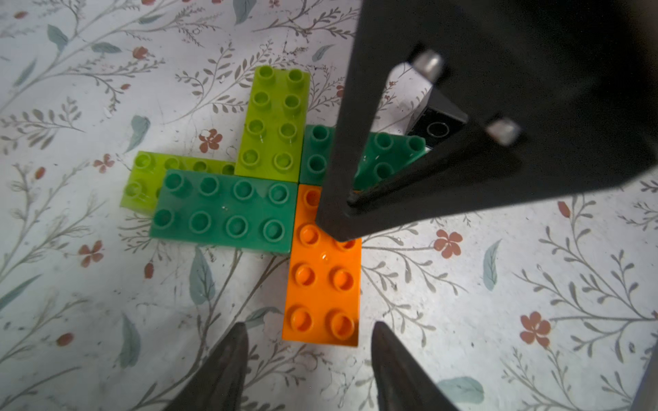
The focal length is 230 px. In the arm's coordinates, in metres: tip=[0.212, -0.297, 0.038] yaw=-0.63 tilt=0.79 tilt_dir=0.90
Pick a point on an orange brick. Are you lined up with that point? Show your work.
Orange brick: at (322, 284)
Where the gripper would land, going straight down: (313, 333)
Offset right in the image: about 0.004 m
Offset up in the image: about 0.018 m
Image right, in the arm's axes = (cos(yaw), sin(yaw)) = (cos(-0.63), sin(-0.63)) = (0.808, -0.589)
Image up, in the arm's axes = (-sin(yaw), cos(yaw)) = (0.589, 0.808)
Move = offset right * image right + offset up * image up = 0.004 * (0.808, -0.589) + 0.018 * (0.589, 0.808) = (0.014, 0.012) m
Target = tip + move = (0.212, -0.297) + (0.014, 0.012) = (0.226, -0.285) m
Length of the move = sqrt(0.014^2 + 0.012^2) = 0.018 m
Lined up (within 0.02 m)? 0.018 < 0.02, so yes
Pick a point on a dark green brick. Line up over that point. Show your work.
Dark green brick: at (220, 213)
Where the gripper would land, going straight down: (313, 333)
Offset right in the image: about -0.042 m
Offset up in the image: about 0.047 m
Image right, in the arm's axes = (cos(yaw), sin(yaw)) = (cos(-0.63), sin(-0.63)) = (0.808, -0.589)
Image up, in the arm's axes = (-sin(yaw), cos(yaw)) = (0.589, 0.808)
Move = offset right * image right + offset up * image up = -0.042 * (0.808, -0.589) + 0.047 * (0.589, 0.808) = (-0.006, 0.063) m
Target = tip + move = (0.212, -0.297) + (-0.006, 0.063) = (0.206, -0.234) m
Length of the move = sqrt((-0.006)^2 + 0.063^2) = 0.063 m
Already lined up (within 0.02 m)? 0.063 >= 0.02, so no
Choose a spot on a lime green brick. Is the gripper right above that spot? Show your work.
Lime green brick: at (274, 121)
Where the gripper would land, going straight down: (313, 333)
Offset right in the image: about -0.020 m
Offset up in the image: about 0.095 m
Image right, in the arm's axes = (cos(yaw), sin(yaw)) = (cos(-0.63), sin(-0.63)) = (0.808, -0.589)
Image up, in the arm's axes = (-sin(yaw), cos(yaw)) = (0.589, 0.808)
Move = offset right * image right + offset up * image up = -0.020 * (0.808, -0.589) + 0.095 * (0.589, 0.808) = (0.040, 0.089) m
Target = tip + move = (0.212, -0.297) + (0.040, 0.089) = (0.252, -0.208) m
Length of the move = sqrt(0.040^2 + 0.089^2) = 0.098 m
Lined up (within 0.02 m)? 0.098 >= 0.02, so no
